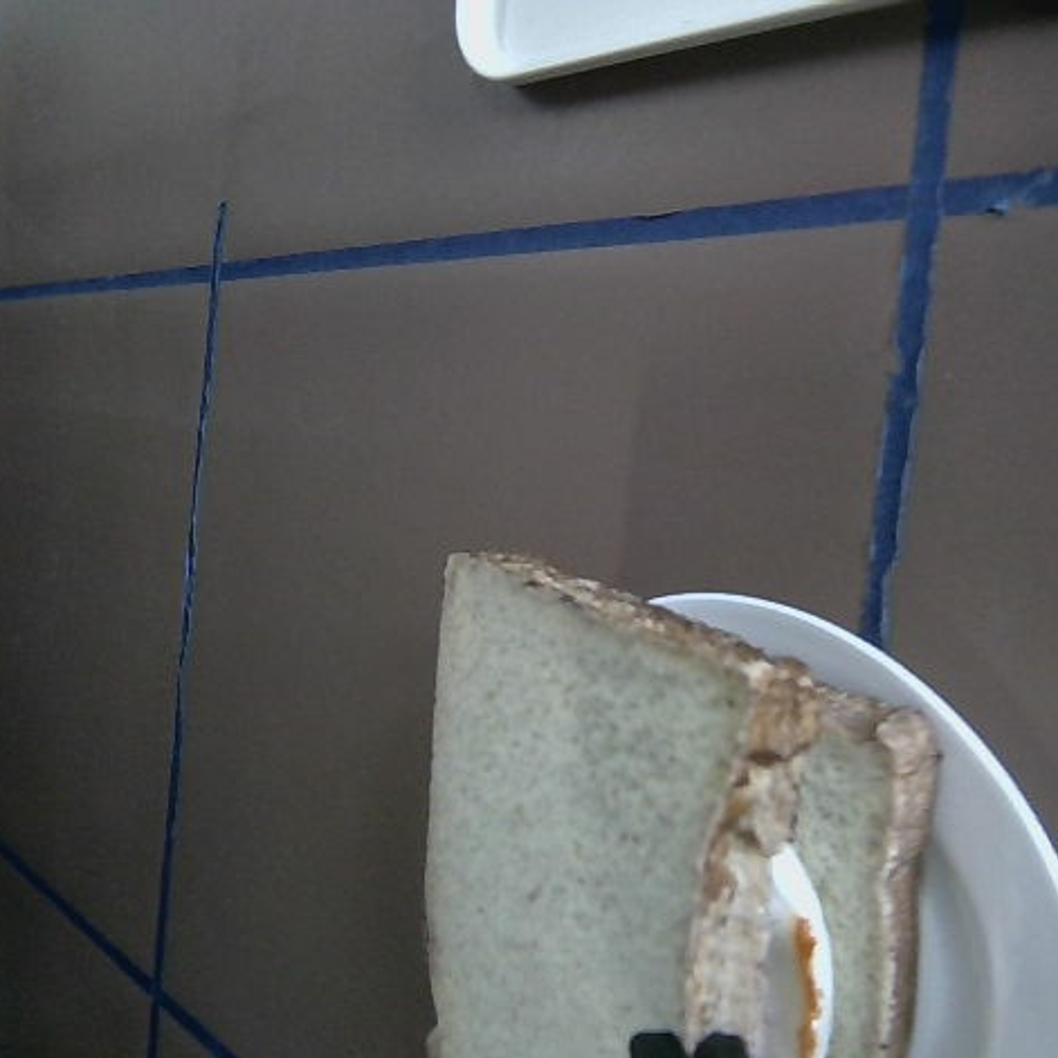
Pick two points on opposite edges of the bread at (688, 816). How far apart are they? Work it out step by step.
Actual span ≈ 11.2 cm
Endpoints: (430, 816), (915, 816)
Span in pixels = 915 − 430 = 485 px
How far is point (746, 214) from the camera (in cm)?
32.6
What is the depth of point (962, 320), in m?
0.278
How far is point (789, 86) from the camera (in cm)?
31.7
